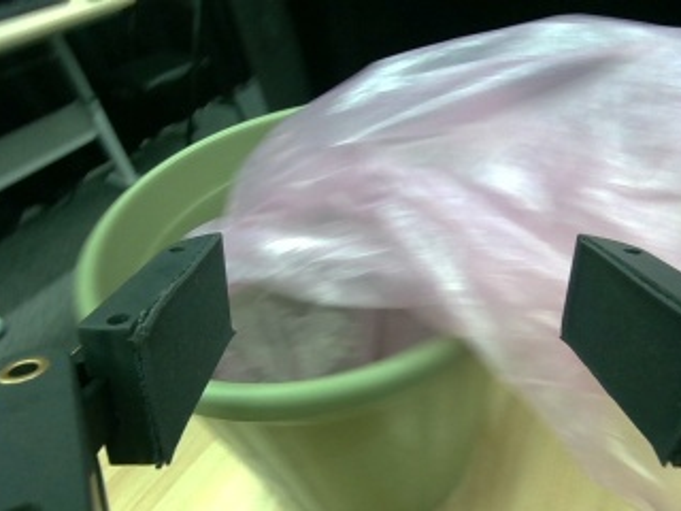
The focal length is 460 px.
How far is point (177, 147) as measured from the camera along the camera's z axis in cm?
219.0

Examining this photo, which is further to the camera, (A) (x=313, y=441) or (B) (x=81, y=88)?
(B) (x=81, y=88)

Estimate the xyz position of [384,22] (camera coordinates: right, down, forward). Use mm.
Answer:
(117, -623, 1227)

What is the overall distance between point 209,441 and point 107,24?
212.4 centimetres

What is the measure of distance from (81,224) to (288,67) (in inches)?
42.61

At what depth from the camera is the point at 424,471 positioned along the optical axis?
220 millimetres

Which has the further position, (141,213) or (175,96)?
(175,96)

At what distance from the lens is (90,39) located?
75.56 inches

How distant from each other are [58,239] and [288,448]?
1980mm

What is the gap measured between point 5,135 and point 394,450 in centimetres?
209.6

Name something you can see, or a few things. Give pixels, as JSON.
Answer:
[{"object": "blurred pink film", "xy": [503, 192]}]

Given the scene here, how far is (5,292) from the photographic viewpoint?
1625mm

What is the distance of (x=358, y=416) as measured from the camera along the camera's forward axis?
15.7cm

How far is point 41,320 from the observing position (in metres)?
1.494

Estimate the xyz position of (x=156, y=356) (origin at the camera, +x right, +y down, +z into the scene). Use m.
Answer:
(-0.029, 0.016, 0.073)

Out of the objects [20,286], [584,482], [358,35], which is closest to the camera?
[584,482]

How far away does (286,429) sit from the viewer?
0.527 ft

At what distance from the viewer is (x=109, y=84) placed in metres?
1.873
